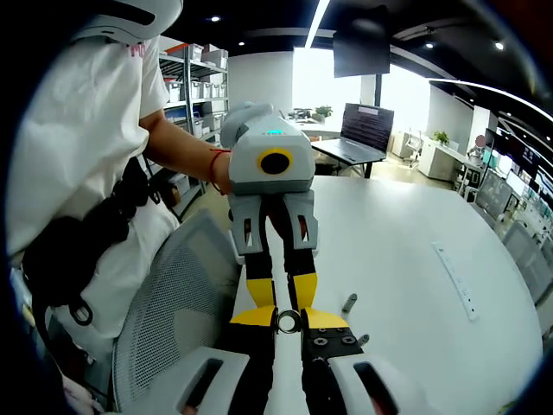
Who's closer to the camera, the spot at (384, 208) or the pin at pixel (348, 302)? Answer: the pin at pixel (348, 302)
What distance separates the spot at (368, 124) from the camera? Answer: 78.4 cm
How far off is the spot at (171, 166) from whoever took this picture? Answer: 26.5 cm
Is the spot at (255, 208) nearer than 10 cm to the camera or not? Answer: no
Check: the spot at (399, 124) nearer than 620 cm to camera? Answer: yes
